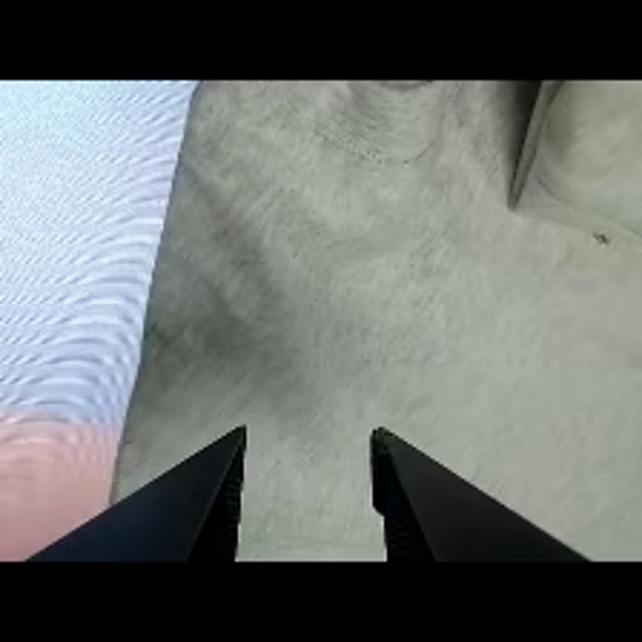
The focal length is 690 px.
Query: how far away is point (30, 342) from the camera in this shot
Roughly is fine.
Result: 8 inches
Query: is point (224, 305) closer than 4.4 inches to the camera
Result: Nope
Query: Is the camera more than 30 inches away from point (376, 417)?
Result: Nope
Query: Kindly provide the distance between point (224, 305) and point (376, 417). Roughly is fine.
Result: 4 inches
